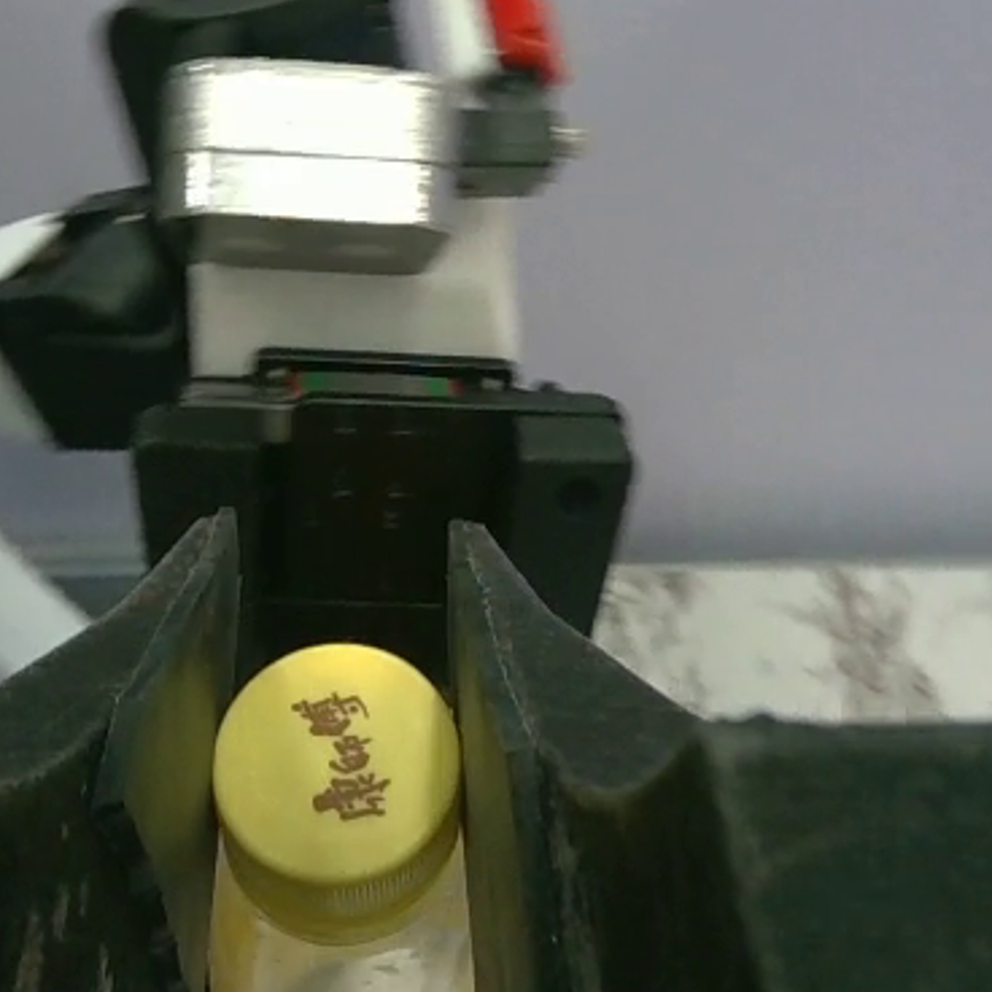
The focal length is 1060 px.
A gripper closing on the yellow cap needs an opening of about 25 mm.
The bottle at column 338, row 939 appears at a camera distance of 111 mm.
